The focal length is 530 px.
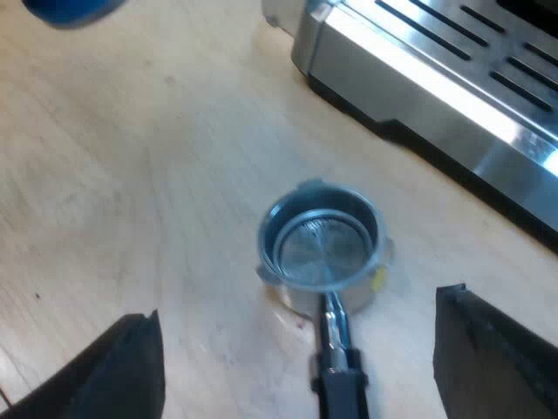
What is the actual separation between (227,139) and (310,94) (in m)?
0.063

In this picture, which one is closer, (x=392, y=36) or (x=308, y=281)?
(x=308, y=281)

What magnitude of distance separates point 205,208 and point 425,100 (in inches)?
5.17

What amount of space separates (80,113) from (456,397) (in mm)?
296

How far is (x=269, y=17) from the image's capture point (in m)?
0.375

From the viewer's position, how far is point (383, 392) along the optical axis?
0.248 metres

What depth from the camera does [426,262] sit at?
0.925 feet

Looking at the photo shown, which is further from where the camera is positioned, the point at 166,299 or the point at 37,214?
the point at 37,214

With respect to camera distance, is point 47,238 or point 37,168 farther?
point 37,168

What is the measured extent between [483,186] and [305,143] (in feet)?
0.342

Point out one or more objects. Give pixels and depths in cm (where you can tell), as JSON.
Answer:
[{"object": "table", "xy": [131, 175], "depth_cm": 30.9}, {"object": "holder", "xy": [323, 249], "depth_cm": 26.3}, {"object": "machine", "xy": [453, 78], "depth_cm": 27.3}, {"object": "tamper", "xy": [70, 10]}]

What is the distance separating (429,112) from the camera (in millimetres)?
279

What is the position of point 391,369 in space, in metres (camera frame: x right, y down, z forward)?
(0.049, 0.071, 0.253)

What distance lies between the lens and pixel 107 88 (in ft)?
1.127

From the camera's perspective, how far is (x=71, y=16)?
0.177 meters

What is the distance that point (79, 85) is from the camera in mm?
344

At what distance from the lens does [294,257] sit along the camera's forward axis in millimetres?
261

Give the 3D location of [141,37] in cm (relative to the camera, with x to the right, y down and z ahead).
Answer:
(-10.0, -12.5, 36.8)
